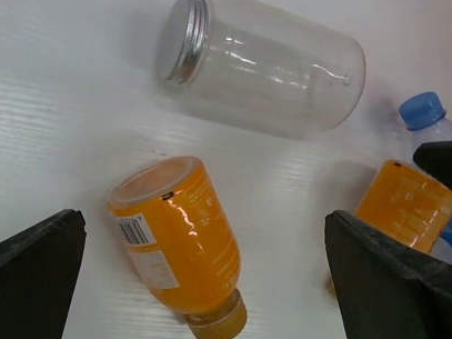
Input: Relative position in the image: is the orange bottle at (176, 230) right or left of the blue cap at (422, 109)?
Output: Left.
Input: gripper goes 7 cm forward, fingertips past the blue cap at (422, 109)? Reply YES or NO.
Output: NO.
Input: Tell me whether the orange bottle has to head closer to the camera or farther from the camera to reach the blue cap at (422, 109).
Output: Farther.
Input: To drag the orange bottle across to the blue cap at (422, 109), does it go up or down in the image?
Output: Up.
